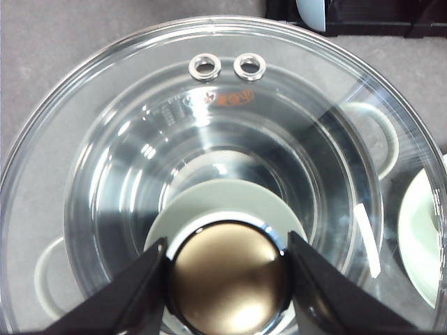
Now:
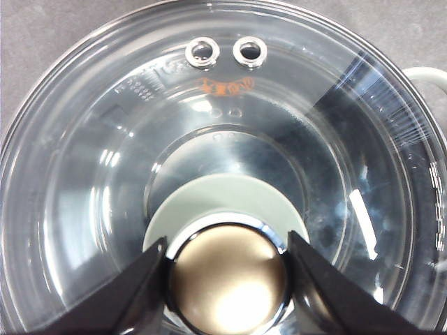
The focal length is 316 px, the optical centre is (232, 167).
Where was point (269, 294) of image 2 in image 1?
moved
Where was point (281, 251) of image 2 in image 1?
moved
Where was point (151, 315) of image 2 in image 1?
on the gripper
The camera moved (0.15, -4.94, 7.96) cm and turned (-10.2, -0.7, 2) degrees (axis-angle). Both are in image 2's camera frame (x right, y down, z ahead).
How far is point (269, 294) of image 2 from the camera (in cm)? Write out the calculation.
Match in image 1: it moved, so can't triangulate
Depth ≈ 10.4 cm
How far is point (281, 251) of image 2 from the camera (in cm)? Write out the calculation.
Match in image 1: it moved, so can't triangulate
Depth ≈ 10.9 cm
